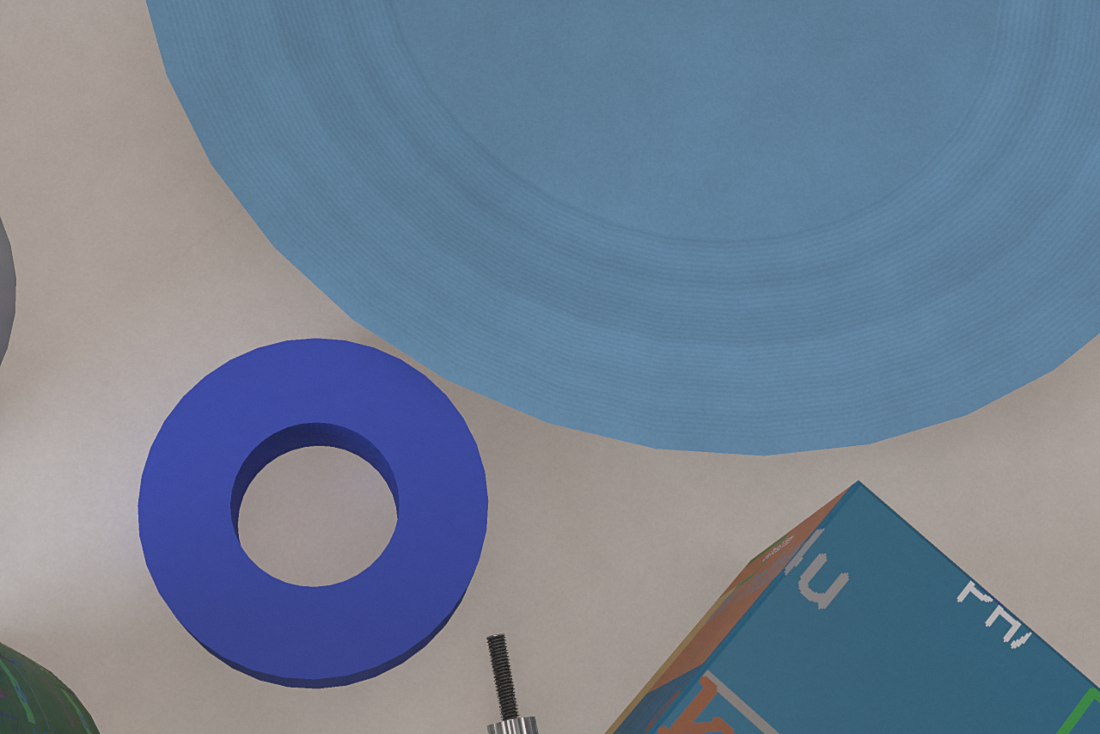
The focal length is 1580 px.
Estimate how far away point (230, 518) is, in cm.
30.0
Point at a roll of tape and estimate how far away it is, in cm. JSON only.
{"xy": [275, 423], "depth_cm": 30.6}
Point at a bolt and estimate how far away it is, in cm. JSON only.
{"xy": [506, 692], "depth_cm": 30.9}
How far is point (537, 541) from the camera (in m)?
0.324
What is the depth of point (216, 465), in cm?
30.2
